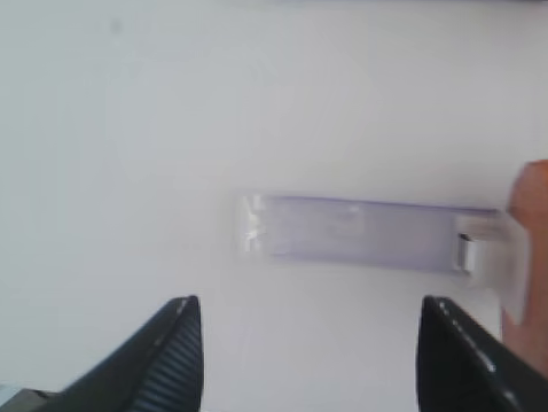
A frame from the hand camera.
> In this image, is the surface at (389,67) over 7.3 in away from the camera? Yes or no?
Yes.
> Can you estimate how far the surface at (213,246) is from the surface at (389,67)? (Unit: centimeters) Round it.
Straight line: 13 cm.
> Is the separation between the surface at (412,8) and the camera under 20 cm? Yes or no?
No.
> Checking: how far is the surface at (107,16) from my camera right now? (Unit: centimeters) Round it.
29 cm, roughly.
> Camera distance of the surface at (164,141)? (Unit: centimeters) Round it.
I'd say 30 cm.
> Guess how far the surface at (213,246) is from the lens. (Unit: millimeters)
Estimated at 302 mm.
